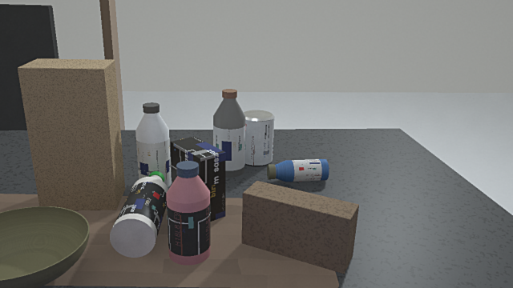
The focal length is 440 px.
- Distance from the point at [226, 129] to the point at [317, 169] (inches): 7.8
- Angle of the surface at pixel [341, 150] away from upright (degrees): 90
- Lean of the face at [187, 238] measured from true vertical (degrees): 0
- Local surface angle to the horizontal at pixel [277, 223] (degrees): 90
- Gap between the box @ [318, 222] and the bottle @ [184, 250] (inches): 2.0
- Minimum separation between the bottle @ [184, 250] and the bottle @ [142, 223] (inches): 0.6
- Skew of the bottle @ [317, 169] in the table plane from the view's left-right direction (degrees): 10
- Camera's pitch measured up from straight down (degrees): 70
